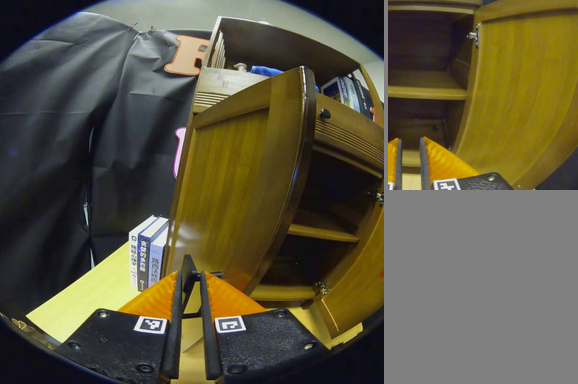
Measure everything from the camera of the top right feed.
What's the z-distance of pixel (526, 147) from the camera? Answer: 0.186 metres.
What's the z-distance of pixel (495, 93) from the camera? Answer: 0.269 metres.
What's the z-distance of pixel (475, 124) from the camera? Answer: 0.341 metres.
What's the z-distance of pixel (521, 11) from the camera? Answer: 0.174 metres.
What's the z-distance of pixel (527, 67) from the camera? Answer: 0.192 metres.
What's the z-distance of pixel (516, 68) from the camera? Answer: 0.214 metres.
